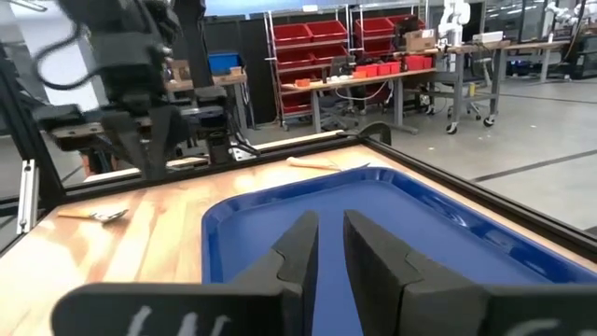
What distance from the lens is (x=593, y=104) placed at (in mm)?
3764

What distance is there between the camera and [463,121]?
368.9cm

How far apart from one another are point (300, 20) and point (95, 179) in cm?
372.8

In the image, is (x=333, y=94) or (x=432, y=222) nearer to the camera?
(x=432, y=222)

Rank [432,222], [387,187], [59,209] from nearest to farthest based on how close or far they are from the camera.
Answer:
[432,222] → [387,187] → [59,209]

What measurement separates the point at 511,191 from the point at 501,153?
0.80 meters

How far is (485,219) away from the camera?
35.7 centimetres

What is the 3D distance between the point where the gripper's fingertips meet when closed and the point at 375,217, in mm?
344

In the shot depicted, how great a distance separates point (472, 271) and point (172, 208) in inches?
18.81

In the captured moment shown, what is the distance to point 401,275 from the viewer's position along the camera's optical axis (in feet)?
0.20

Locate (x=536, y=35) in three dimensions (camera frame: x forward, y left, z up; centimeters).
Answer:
(510.4, -408.2, 227.9)

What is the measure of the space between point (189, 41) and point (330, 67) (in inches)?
129.64

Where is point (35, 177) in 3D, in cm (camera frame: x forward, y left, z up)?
(57.4, 51.0, -1.8)

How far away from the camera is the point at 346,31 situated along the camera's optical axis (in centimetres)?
392.8

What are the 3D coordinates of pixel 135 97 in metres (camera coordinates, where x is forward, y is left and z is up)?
(0.312, 0.171, 0.074)

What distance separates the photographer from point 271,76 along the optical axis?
3.89 metres

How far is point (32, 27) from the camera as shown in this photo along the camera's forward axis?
3733 millimetres

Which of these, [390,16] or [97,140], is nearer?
[97,140]

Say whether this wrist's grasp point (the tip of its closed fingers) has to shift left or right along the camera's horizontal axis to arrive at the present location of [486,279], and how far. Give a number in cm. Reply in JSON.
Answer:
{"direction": "right", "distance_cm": 18.0}

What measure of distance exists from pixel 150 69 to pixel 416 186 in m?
0.40

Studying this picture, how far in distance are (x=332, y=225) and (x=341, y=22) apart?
13.507 ft

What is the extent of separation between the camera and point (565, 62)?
5165 millimetres

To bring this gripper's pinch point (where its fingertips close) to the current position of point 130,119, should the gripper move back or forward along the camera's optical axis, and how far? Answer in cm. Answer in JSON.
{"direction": "forward", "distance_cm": 19.1}

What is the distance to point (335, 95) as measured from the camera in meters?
3.75

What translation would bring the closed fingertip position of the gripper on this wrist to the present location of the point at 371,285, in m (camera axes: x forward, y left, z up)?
(-0.035, -0.007, -0.010)

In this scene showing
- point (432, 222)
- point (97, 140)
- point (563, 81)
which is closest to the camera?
point (97, 140)

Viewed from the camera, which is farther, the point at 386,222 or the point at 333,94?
the point at 333,94
